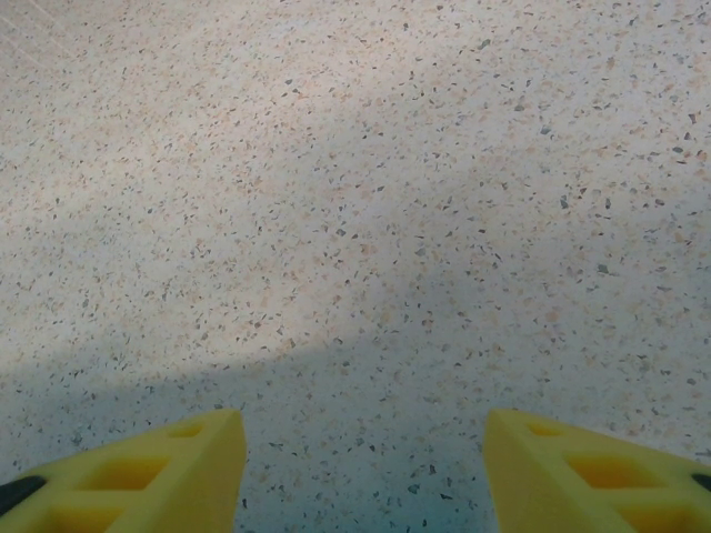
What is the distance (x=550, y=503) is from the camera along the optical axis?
64mm

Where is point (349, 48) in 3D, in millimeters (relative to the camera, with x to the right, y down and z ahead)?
(-4, -126, 245)

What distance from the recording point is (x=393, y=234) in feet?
0.65

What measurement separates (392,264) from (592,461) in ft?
0.43

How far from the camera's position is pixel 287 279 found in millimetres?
208

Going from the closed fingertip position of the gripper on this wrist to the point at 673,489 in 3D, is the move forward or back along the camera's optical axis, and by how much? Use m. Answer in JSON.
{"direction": "back", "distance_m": 0.034}

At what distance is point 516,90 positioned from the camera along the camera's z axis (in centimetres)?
20.4

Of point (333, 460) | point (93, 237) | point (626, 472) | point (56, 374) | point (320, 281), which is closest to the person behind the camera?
point (626, 472)

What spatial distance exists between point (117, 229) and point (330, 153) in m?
0.14

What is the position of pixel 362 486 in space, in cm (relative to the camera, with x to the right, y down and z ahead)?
(0.2, 8.4, 16.8)

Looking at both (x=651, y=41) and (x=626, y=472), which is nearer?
(x=626, y=472)

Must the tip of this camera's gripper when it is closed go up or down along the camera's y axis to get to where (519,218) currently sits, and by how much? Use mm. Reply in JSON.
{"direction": "up", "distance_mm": 57}

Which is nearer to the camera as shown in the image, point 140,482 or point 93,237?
point 140,482

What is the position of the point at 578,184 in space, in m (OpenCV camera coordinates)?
(0.092, -0.036, 0.181)

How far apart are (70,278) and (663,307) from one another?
11.67 inches

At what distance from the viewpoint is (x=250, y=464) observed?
0.603 ft

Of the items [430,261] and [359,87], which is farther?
[359,87]

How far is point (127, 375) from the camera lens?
21.8 centimetres

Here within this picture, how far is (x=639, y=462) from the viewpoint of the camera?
6.7cm

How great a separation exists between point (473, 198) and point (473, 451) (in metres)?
0.10

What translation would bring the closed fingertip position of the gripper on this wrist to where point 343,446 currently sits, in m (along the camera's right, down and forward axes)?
(-0.007, 0.036, 0.082)

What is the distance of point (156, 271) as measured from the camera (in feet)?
0.77

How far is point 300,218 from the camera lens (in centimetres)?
21.7

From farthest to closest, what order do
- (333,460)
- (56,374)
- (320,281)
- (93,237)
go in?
(93,237)
(56,374)
(320,281)
(333,460)

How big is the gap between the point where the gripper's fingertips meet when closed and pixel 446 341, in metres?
0.09

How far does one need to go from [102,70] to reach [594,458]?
1.227 feet

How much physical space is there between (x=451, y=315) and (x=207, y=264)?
0.13 meters
